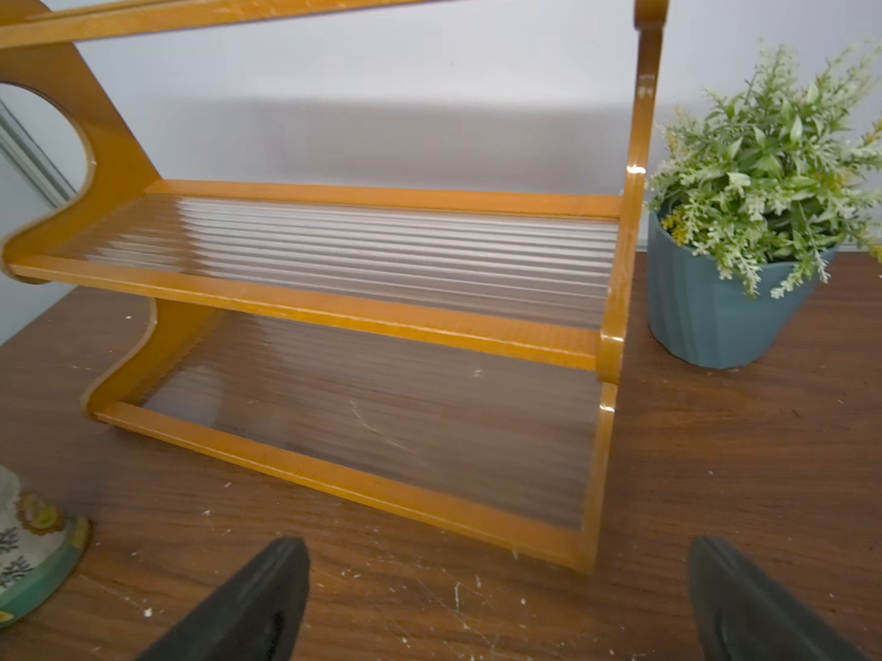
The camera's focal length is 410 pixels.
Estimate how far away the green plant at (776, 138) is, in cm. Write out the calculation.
Actual size ≈ 13.8 cm
Opposite edges: (758, 65), (812, 275)
Size in pixels = √((812 − 758)² + (275 − 65)²) = 217 px
Distance = focal length × actual size / size in pixels = 410 × 13.8 / 217 = 26.1 cm
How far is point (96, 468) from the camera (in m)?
0.387
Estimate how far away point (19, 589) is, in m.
0.291
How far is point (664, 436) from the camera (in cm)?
33.6
